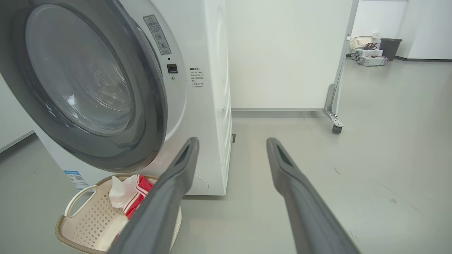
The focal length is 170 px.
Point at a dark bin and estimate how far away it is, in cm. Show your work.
Pixel: (390, 47)
Endpoints: (379, 47), (397, 50)
Span in pixels = sqrt((397 - 379)**2 + (50 - 47)**2) = 18 px
Physical span ~ 26.0 cm
Distance = focal length * physical span / span in pixels = 170 * 26.0 / 18 = 245.6 cm
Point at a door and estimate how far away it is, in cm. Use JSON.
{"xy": [148, 106], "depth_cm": 32.0}
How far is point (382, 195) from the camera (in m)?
0.585
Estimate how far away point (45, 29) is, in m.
0.362
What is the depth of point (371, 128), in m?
0.938
